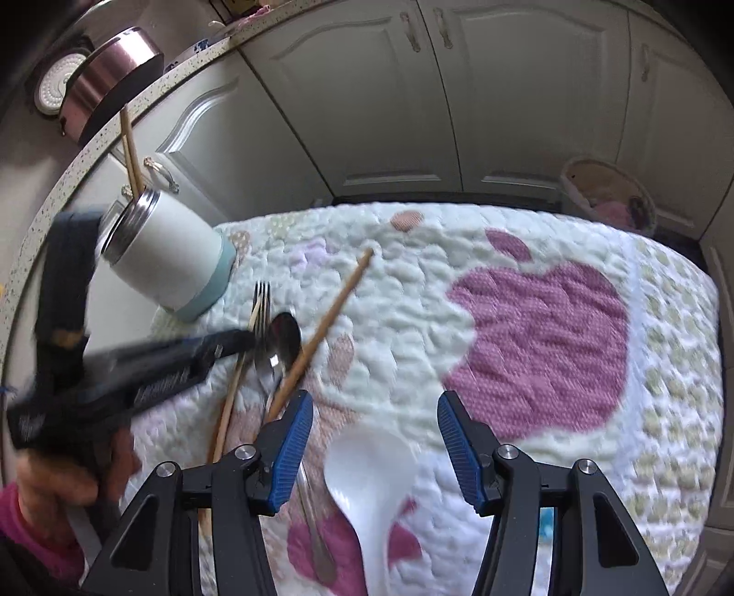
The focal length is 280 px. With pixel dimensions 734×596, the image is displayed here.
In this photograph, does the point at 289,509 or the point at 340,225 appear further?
the point at 340,225

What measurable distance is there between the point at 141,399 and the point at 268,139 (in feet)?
2.544

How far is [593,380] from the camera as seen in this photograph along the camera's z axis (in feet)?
0.408

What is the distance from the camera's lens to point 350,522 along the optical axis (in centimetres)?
13.3

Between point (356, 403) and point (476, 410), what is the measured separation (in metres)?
0.072

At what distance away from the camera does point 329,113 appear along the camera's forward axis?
0.613m

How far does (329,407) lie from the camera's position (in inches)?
6.89

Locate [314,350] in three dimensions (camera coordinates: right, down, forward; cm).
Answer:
(-3.8, 1.7, 19.2)

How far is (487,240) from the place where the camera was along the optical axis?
175 mm

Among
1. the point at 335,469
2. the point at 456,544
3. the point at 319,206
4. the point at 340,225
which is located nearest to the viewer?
the point at 456,544

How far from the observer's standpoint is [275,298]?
223mm

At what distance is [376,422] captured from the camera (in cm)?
16.1

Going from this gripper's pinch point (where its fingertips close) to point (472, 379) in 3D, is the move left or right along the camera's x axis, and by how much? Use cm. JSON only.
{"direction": "right", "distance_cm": 5.8}

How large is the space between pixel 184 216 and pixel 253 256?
0.084m

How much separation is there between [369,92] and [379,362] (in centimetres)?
69.8

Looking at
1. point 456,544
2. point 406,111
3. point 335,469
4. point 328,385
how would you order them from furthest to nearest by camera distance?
1. point 406,111
2. point 328,385
3. point 335,469
4. point 456,544

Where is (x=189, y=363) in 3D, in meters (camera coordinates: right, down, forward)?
(-0.082, 0.017, 0.110)

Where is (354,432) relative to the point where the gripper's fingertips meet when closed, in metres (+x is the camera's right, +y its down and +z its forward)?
(-0.010, 0.027, 0.031)

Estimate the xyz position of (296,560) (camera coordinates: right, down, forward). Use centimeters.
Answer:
(-4.9, 15.8, 13.7)

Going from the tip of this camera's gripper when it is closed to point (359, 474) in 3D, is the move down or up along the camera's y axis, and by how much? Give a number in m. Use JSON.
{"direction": "down", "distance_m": 0.049}

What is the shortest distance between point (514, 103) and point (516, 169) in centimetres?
21.6

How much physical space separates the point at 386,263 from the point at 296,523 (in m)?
0.191

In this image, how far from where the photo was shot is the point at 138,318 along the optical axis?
40.4 centimetres

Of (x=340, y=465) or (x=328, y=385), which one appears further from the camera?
(x=328, y=385)

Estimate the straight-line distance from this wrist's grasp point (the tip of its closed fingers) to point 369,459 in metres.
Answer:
0.045

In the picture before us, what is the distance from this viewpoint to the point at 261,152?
0.612m

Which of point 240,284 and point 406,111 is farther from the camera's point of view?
point 406,111
